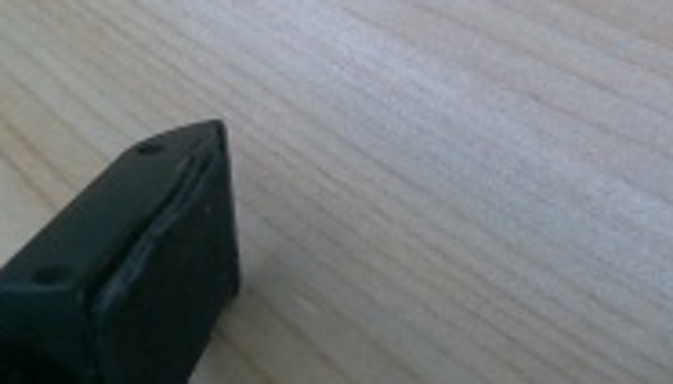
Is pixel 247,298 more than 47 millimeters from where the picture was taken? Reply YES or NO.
YES
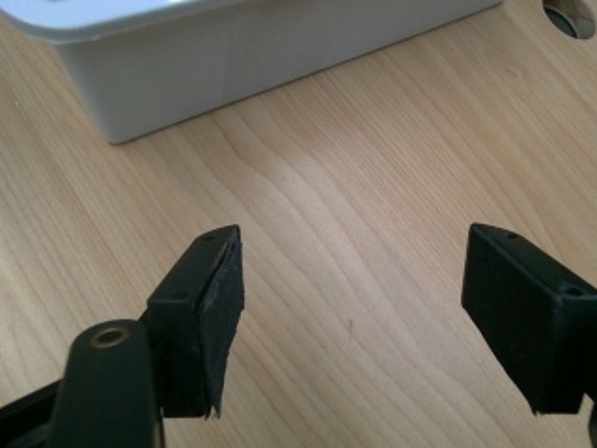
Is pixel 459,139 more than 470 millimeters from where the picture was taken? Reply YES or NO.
NO
